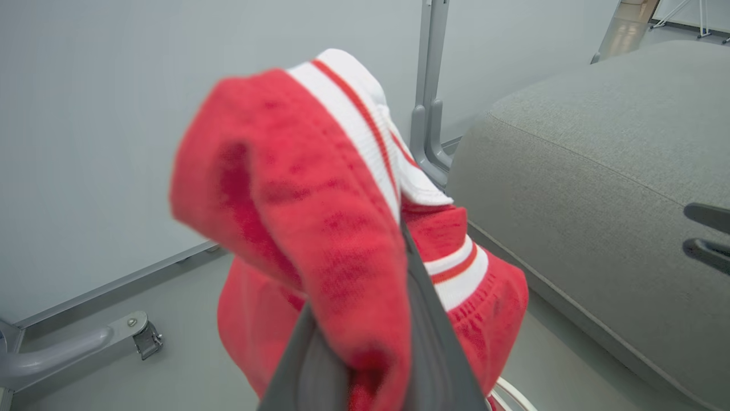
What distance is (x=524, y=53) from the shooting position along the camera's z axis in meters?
0.883

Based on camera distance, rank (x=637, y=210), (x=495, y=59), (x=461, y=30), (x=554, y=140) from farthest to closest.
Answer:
(x=495, y=59)
(x=461, y=30)
(x=554, y=140)
(x=637, y=210)

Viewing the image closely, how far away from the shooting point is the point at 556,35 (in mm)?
925

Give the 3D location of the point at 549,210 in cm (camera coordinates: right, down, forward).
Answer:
(28.3, 2.0, 42.2)

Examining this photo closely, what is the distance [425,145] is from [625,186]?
1.732 feet

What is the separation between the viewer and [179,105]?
1.449ft

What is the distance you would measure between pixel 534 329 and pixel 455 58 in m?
0.660

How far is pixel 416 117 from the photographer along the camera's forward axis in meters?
0.747

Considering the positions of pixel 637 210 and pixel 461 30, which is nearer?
pixel 637 210

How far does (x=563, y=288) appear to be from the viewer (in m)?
0.449

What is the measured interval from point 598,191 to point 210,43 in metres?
0.604

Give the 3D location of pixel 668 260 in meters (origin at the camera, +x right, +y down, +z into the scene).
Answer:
(0.369, 0.078, 0.319)

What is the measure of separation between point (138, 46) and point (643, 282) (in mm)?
753

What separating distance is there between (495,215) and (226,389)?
0.567m

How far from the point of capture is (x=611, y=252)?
36.7 cm

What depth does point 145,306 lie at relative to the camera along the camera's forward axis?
577 millimetres

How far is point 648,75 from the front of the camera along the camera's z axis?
1.715 feet

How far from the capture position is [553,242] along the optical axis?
1.418ft

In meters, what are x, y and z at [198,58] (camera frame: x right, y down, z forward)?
(-0.259, -0.216, 0.423)

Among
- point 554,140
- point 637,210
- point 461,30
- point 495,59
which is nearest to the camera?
point 637,210

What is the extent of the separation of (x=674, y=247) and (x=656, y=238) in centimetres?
1.9

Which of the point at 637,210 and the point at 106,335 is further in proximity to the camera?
the point at 106,335

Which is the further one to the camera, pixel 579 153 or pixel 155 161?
pixel 155 161
